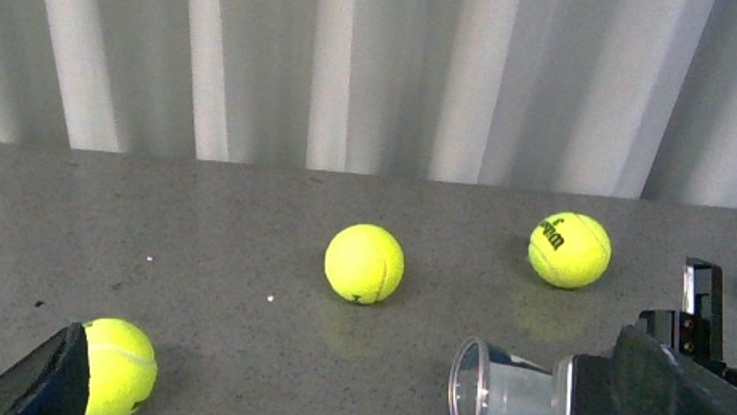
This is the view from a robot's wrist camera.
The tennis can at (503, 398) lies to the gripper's right.
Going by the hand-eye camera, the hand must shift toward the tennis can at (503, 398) down.
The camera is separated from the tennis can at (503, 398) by 386 mm.
